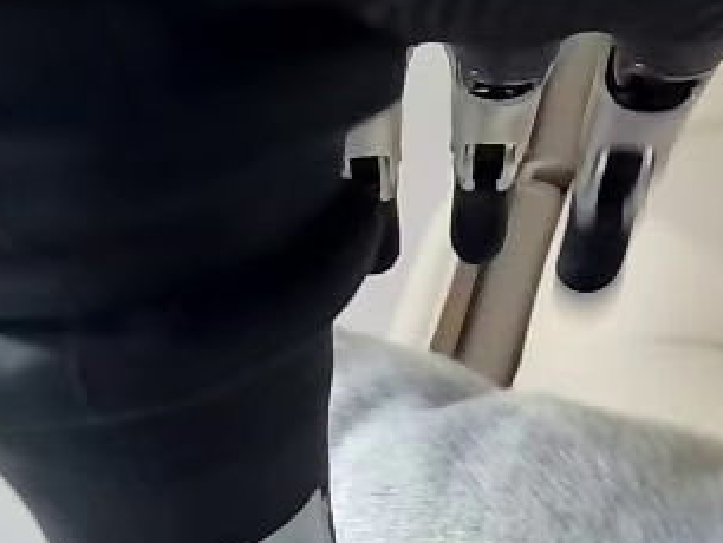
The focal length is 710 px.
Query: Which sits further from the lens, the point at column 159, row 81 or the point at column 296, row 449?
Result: The point at column 296, row 449
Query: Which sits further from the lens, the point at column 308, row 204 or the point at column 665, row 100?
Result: The point at column 665, row 100
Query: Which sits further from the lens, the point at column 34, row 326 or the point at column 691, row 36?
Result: The point at column 691, row 36
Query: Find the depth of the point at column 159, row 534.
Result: About 6.7 centimetres
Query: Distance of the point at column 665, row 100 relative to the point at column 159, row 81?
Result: About 10.8 centimetres
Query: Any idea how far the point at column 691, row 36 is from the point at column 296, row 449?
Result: About 6.8 centimetres
